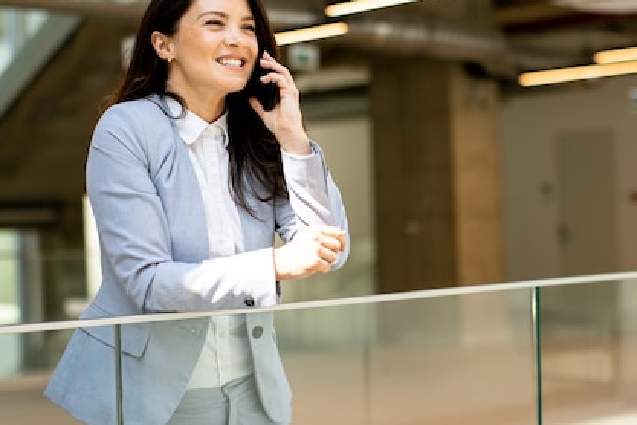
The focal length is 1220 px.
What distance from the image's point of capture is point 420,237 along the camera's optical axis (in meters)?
14.6

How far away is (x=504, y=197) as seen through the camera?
18383 millimetres

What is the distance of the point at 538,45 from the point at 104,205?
13168 millimetres

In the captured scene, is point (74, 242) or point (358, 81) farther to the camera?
point (358, 81)

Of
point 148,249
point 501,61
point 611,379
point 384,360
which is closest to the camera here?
point 148,249

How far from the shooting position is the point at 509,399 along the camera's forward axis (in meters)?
4.05

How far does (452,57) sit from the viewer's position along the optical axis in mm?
12730

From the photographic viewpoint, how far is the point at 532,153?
18.0 metres

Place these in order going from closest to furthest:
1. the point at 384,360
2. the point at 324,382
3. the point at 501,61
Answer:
the point at 324,382 < the point at 384,360 < the point at 501,61

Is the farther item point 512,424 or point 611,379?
point 611,379

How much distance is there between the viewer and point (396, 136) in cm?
1505

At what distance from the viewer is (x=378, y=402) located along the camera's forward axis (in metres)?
4.16

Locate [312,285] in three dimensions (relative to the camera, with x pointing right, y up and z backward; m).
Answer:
(-0.06, -0.71, -11.94)

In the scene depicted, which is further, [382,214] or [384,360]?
[382,214]

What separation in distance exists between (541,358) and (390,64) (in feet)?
39.1

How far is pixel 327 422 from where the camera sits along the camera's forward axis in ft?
9.50

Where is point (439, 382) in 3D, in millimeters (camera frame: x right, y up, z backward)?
(452, -638, -4576)

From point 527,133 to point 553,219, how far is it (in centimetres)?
136

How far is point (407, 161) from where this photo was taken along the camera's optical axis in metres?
14.9

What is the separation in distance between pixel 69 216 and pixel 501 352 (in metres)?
9.52

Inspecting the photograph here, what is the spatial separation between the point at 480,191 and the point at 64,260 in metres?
5.92

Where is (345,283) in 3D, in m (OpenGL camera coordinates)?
(0.32, -0.82, -14.20)

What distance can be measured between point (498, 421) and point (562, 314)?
9.78 feet
